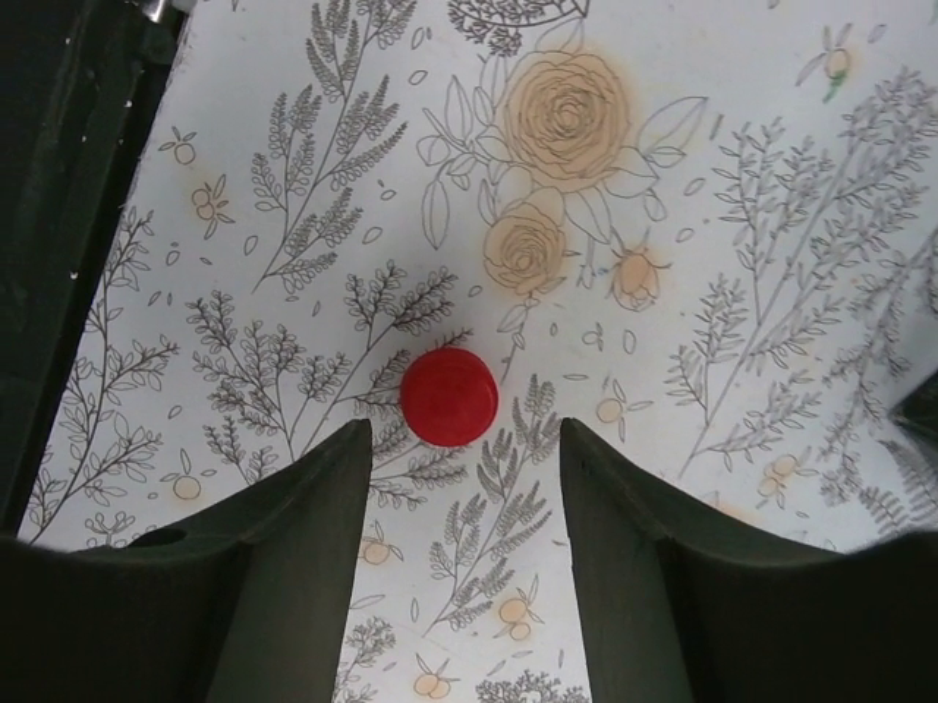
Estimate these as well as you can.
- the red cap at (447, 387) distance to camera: 0.184 metres
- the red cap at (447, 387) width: 0.031 metres
